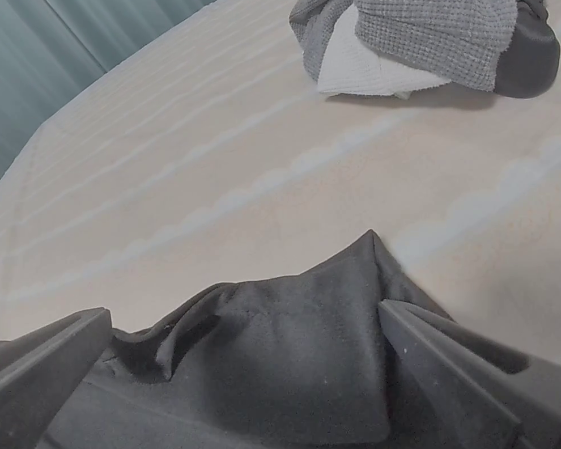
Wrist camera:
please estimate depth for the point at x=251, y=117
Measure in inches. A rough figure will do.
9 in, roughly.

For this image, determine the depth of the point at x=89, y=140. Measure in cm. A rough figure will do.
Its depth is about 42 cm.

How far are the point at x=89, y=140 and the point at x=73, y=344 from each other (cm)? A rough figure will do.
Roughly 47 cm in a straight line.

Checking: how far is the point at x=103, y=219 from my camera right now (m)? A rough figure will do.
Maybe 0.24 m.

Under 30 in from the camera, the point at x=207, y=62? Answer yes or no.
yes

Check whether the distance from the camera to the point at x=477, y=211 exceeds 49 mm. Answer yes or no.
yes

